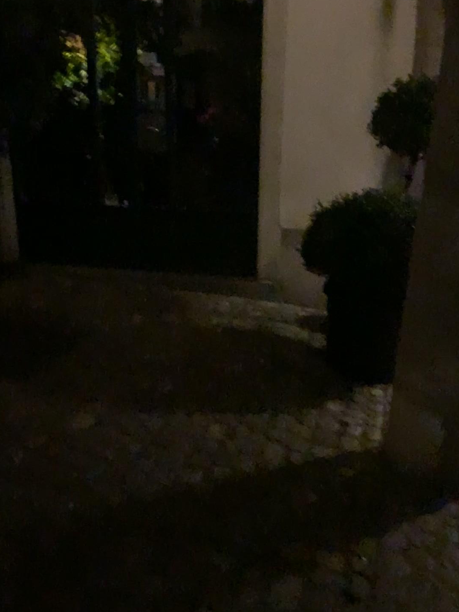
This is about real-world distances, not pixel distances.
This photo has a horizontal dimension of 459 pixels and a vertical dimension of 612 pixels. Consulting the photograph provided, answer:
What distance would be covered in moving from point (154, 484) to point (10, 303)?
2342 millimetres

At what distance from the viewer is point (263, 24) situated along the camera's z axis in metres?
4.29

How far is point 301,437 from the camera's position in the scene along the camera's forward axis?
9.80 ft

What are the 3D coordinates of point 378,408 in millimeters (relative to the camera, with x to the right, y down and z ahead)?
(731, 503, 3301)

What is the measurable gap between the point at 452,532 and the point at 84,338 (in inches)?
92.9

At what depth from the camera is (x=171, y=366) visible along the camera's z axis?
3.63 m

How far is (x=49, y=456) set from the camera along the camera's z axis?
8.93 feet

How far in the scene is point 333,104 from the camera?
4.30 metres

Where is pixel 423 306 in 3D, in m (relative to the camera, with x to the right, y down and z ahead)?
(0.71, 0.00, 2.49)

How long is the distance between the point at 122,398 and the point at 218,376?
543mm

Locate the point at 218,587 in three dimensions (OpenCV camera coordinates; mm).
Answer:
(-33, 855, 2046)

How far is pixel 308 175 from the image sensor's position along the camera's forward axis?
4467mm

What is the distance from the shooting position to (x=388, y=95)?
3.84m

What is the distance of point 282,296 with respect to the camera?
474cm

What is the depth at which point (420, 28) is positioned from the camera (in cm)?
406
